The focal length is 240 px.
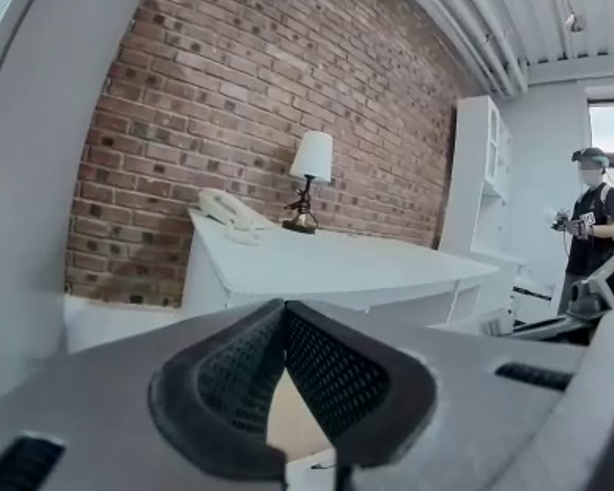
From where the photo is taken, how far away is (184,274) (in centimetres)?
81.2

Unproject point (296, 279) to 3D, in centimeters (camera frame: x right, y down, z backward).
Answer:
(-1.6, 5.3, -37.8)

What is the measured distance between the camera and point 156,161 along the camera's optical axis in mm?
644

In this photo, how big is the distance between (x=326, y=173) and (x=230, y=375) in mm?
818

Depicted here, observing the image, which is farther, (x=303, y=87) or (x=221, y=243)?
(x=303, y=87)

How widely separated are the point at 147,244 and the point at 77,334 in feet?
1.375

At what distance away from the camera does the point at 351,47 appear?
921 millimetres

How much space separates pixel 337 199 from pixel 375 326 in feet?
3.478

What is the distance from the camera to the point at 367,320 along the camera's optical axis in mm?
99

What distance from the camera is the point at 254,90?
74.3 centimetres

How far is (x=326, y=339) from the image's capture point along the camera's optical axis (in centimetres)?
9.0

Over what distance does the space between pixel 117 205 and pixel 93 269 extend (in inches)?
9.50

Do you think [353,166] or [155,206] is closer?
[155,206]

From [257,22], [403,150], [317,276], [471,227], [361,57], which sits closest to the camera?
[317,276]

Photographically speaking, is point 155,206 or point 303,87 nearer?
point 155,206

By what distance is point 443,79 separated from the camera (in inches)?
56.81

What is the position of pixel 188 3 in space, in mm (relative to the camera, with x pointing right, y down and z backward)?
(-409, -835, -492)

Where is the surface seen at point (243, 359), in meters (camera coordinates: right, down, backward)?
(-0.023, 0.044, -0.087)

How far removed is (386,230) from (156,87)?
133.7 centimetres

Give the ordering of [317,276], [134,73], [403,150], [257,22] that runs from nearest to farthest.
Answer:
[317,276] → [134,73] → [257,22] → [403,150]

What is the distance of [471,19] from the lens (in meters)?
1.115

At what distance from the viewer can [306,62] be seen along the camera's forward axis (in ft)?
2.681

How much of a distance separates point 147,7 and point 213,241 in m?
0.848
